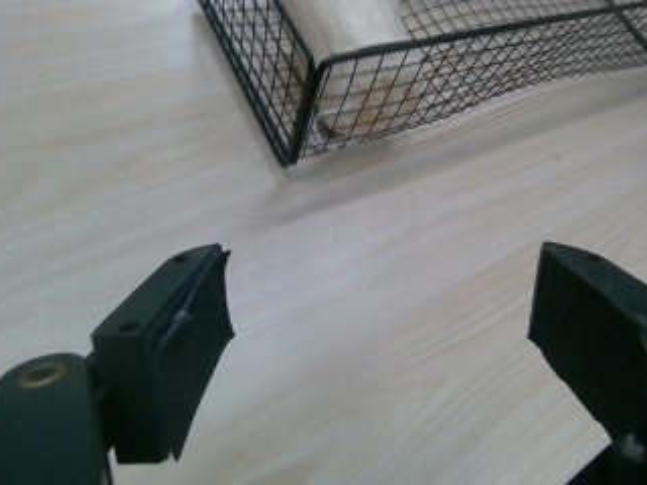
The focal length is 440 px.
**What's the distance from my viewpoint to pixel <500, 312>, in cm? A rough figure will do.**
Its depth is about 24 cm.

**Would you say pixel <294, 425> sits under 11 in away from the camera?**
yes

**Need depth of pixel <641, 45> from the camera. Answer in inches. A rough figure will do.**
That's 15 in.

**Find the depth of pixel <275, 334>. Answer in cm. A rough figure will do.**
The camera is 21 cm from pixel <275, 334>.

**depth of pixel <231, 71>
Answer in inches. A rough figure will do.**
About 10 in from the camera.

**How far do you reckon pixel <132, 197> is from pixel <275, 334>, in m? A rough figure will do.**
0.10 m

